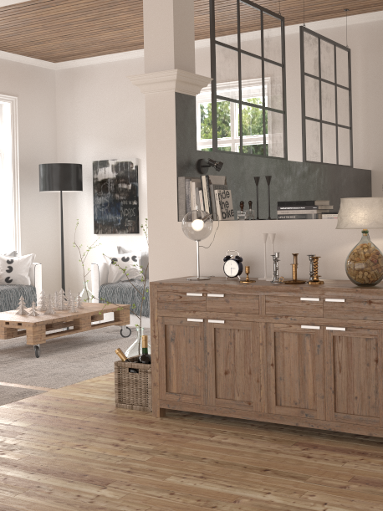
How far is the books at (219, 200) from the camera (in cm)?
450.7
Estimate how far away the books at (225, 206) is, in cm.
449.3
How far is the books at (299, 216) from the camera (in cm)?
424.3
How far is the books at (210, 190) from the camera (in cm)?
453.1
